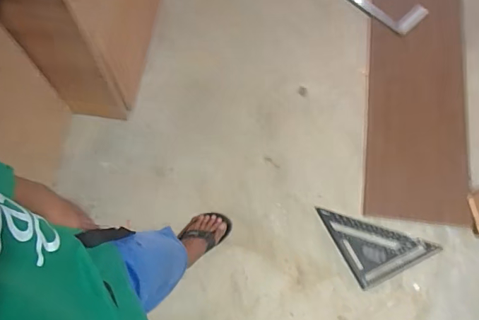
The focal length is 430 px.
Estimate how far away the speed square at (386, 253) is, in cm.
140.0
